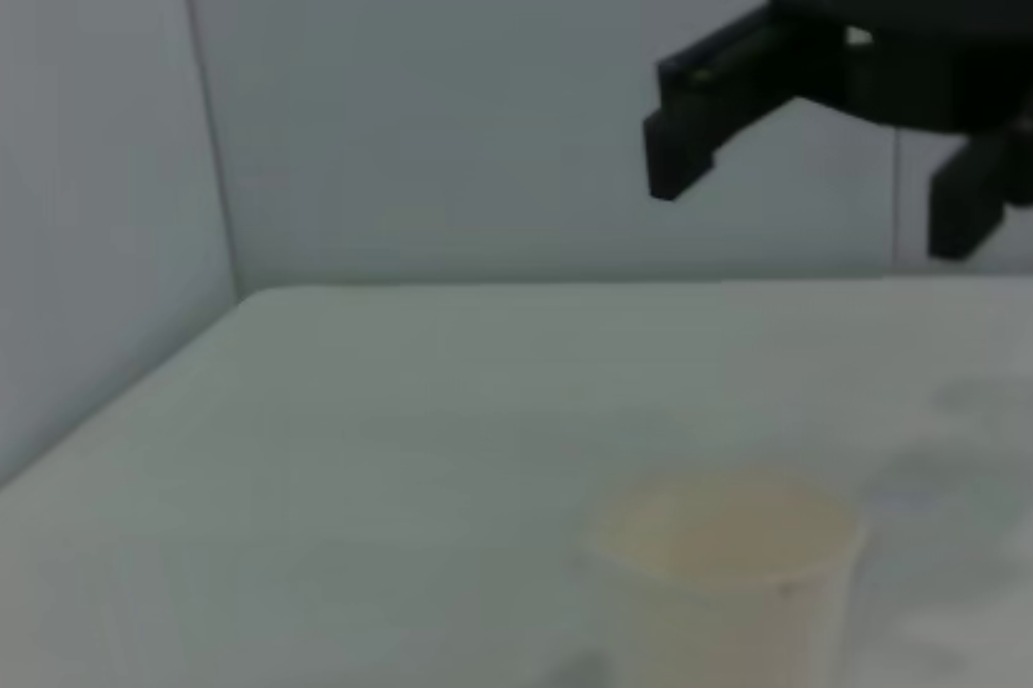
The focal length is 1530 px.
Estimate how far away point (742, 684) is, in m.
0.384
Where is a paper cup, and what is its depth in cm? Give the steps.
Pixel: (725, 649)
Edges: (607, 624), (839, 670)
Size in pixels = √((839 - 607)² + (670 - 624)²) = 237 px
Real size ≈ 6.0 cm
Depth = focal length · real size / size in pixels = 1530 · 6.0 / 237 = 38.7 cm
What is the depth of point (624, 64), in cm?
81.3
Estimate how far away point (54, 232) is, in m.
0.722
